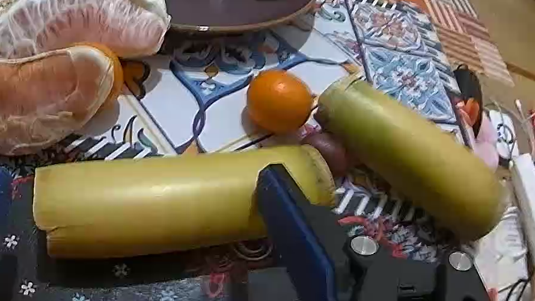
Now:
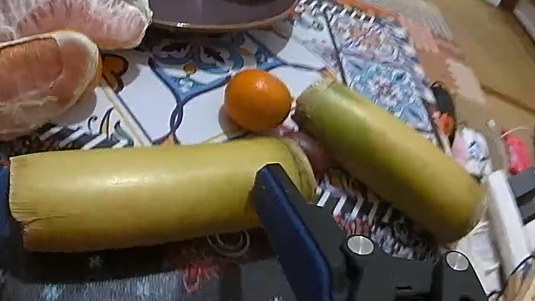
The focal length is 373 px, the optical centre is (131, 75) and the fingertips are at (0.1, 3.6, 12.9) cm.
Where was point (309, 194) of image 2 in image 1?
[327, 197]
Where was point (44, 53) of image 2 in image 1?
[59, 68]
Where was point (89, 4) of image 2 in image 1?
[107, 13]
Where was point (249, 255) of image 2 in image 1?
[272, 260]
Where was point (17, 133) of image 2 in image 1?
[39, 147]
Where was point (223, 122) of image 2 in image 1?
[246, 125]
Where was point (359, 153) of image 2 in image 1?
[378, 152]
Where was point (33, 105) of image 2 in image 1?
[50, 119]
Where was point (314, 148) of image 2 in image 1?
[336, 149]
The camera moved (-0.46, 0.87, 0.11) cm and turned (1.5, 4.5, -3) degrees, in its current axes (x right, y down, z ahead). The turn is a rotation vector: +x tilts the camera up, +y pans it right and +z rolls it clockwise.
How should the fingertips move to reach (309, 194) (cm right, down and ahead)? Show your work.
Match in image 1: (327, 197)
Lens distortion: too large to triangulate
Depth ≈ 11.8 cm
Right of the camera ≈ 6.4 cm
Down from the camera ≈ 4.3 cm
From the fingertips = (right, down, depth) - fingertips = (6.4, 4.3, 11.8) - (0.1, 3.6, 12.9) = (6.3, 0.7, -1.1) cm
Between the fingers? no
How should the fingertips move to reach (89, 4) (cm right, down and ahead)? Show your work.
Match in image 1: (107, 13)
Lens distortion: small
Without the rotation = (107, 13) rotated by (-1.5, -4.5, 3) degrees = (81, 21)
Parallax in y = 21 - 4 = 17 px
Pixels from centre = 21 - 75 = -54 px
Depth = (focal length · move down - pixels from centre · move ahead) / parallax = (373 · 0.87 - (-54) · 0.11) / 17 = (324.51 - (-5.94)) / 17 = 330.45 / 17 = 19.4 cm
Right of the camera = (x - centre x) · depth / focal length = (89 - 131) · 19.4 / 373 = -2.2 cm
Down from the camera = (y - centre y) · depth / focal length = (4 - 75) · 19.4 / 373 = -3.7 cm
From the fingertips = (right, down, depth) - fingertips = (-2.2, -3.7, 19.4) - (0.1, 3.6, 12.9) = (-2.3, -7.3, 6.5) cm
Between the fingers? no
